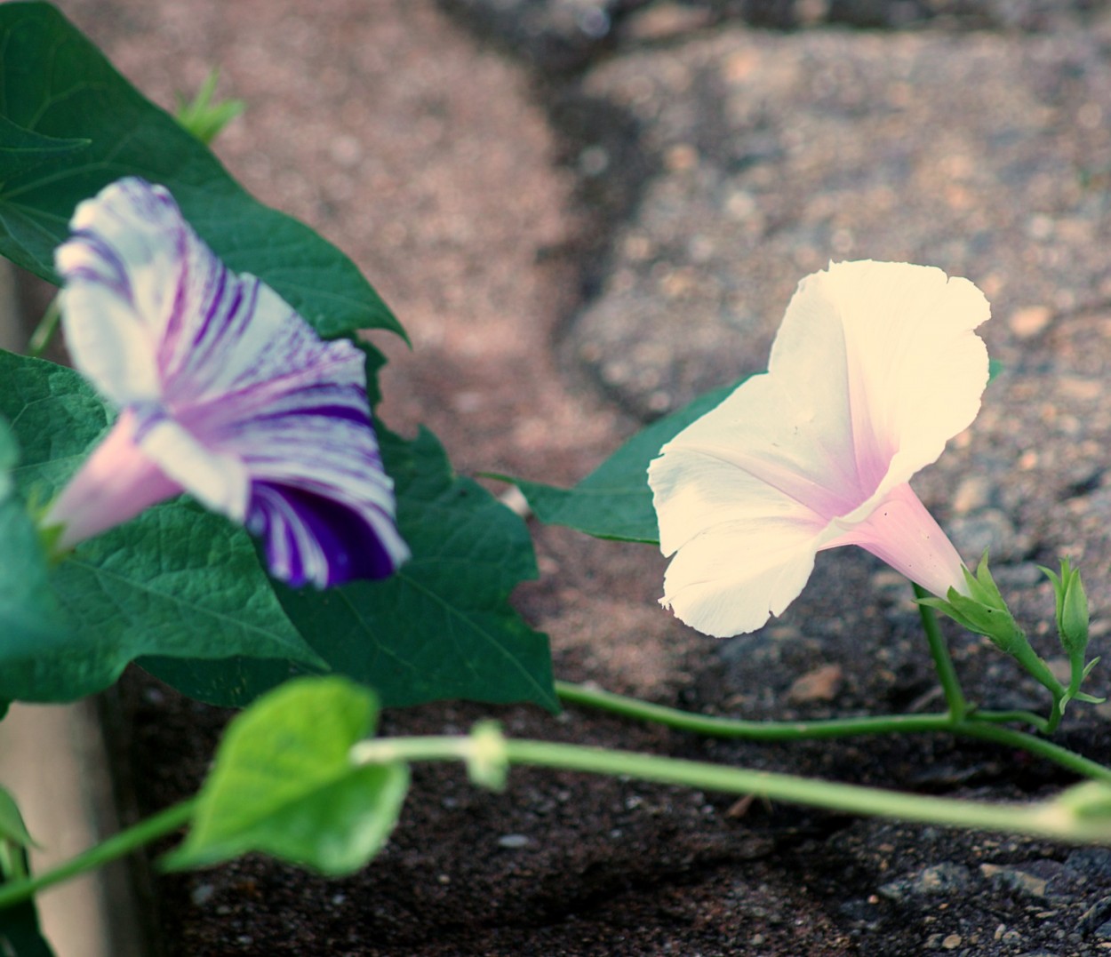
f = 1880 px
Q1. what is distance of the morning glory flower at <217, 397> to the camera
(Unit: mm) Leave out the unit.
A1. 226

